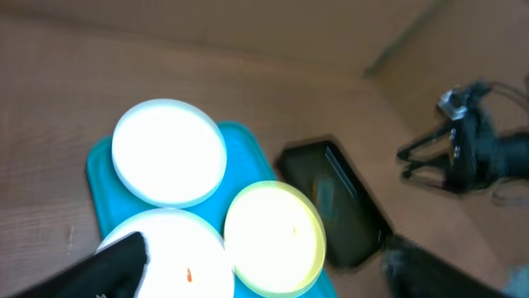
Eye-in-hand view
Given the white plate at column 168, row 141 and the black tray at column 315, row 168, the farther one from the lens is the black tray.
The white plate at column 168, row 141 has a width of 18.3 centimetres.
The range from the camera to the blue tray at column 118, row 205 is 38.5 centimetres.
